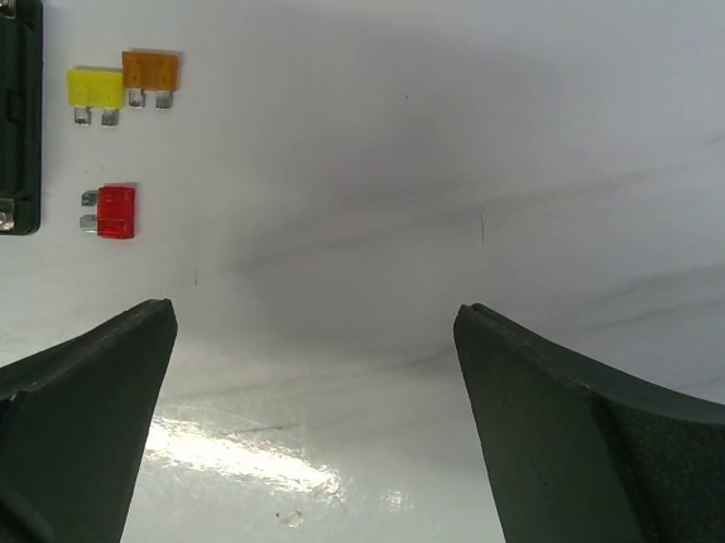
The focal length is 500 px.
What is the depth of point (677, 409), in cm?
7.1
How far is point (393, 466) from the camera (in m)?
0.192
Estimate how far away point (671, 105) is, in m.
0.189
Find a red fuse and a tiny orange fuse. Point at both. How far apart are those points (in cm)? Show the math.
Red fuse: pixel (114, 200), depth ≈ 17.7 cm
Tiny orange fuse: pixel (148, 70), depth ≈ 17.5 cm
Offset in the image plane ≈ 4.8 cm
Depth offset = 17.7 − 17.5 = 0.2 cm
Distance = √(offset in the image plane² + depth offset²) = √(4.8² + 0.2²) = 4.8 cm
